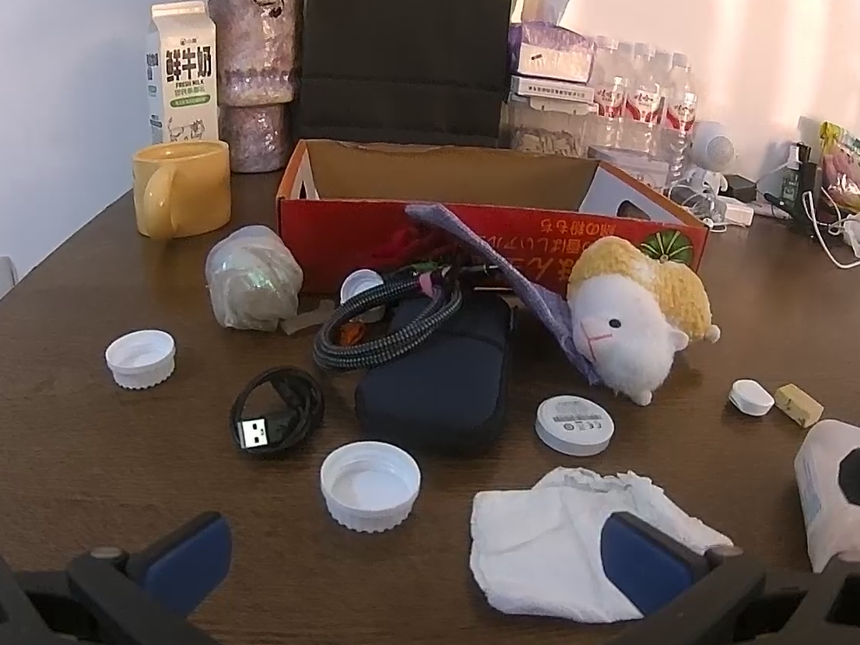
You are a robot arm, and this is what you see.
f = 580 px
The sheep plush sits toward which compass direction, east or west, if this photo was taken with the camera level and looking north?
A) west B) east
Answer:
B) east
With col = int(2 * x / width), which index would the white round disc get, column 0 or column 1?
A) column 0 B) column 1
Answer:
B) column 1
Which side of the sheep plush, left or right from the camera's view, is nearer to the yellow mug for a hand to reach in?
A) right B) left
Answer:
B) left
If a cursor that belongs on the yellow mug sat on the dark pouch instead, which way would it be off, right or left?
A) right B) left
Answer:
A) right
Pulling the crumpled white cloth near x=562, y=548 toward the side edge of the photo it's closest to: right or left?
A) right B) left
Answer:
A) right
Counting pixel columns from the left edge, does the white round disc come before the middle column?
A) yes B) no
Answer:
B) no
